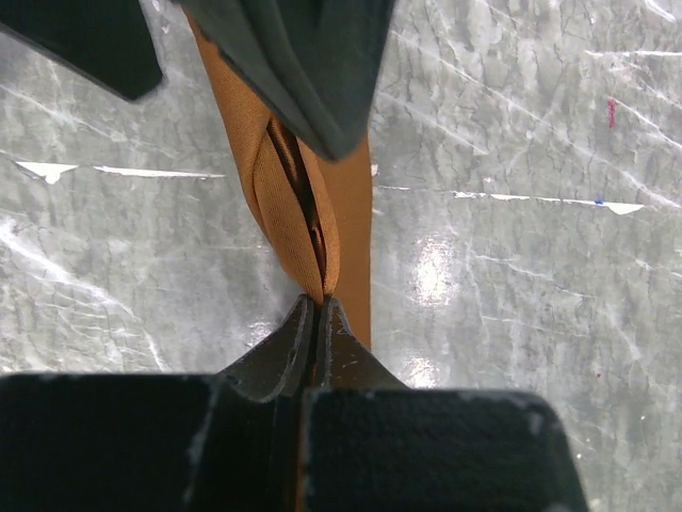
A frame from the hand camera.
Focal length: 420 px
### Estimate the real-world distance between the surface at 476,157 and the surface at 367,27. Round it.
6in.

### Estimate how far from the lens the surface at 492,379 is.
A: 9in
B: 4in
A: 9in

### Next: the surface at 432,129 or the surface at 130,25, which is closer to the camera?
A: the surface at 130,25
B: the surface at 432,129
A: the surface at 130,25

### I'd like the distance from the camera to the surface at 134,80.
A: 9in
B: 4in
B: 4in

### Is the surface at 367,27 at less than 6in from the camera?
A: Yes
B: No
A: Yes

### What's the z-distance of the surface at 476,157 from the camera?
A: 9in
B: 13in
A: 9in

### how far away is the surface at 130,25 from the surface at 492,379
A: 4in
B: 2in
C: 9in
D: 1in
C: 9in

